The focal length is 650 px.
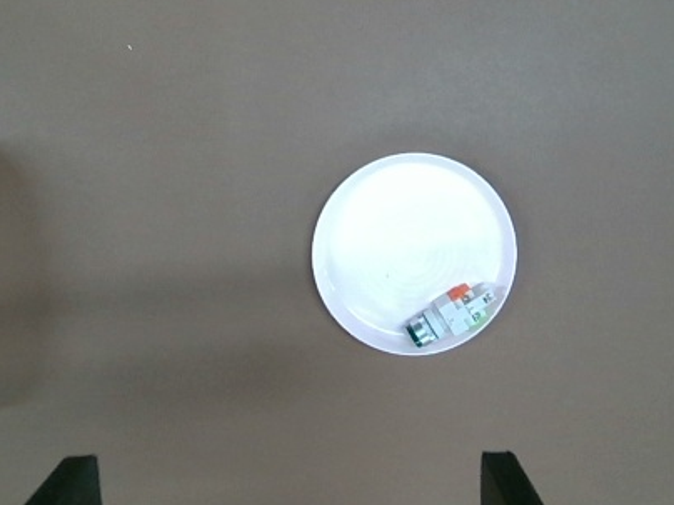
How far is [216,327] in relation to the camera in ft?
2.025

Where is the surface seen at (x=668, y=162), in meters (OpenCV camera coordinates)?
(0.303, -0.083, 0.588)

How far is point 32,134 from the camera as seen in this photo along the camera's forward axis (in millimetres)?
599

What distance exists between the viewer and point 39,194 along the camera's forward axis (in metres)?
0.606

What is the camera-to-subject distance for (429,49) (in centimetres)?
58.0

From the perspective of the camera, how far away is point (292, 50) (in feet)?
1.915

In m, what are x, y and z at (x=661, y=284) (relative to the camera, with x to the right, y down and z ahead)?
(0.302, 0.029, 0.601)

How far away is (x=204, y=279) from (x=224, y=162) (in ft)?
0.367

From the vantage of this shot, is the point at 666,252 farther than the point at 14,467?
No

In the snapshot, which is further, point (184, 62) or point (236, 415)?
point (236, 415)

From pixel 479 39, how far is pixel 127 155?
34.2 cm

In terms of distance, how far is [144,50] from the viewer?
0.587 m

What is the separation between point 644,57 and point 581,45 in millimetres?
58

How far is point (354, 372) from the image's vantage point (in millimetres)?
619

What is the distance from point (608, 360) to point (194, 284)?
397 millimetres

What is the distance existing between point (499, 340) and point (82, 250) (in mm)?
404

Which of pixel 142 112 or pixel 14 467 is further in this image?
pixel 14 467

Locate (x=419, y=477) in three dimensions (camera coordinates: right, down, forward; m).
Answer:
(0.080, 0.217, 0.630)

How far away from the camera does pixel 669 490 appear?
0.626 metres

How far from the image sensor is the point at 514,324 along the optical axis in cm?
61.0

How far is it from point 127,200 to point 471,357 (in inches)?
14.02
